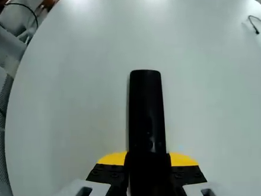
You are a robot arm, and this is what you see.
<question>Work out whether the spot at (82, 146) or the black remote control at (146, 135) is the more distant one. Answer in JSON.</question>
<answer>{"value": "spot at (82, 146)"}</answer>
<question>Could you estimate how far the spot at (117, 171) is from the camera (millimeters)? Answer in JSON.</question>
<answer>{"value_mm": 77}</answer>
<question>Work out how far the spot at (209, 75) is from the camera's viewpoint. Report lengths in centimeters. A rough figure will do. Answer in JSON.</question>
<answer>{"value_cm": 15}</answer>
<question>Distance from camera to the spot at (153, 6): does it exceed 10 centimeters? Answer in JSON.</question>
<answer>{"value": true}</answer>
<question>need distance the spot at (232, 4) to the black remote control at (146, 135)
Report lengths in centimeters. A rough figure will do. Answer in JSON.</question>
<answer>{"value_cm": 51}</answer>
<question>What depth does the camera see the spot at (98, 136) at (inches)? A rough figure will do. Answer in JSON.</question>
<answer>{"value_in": 5}</answer>
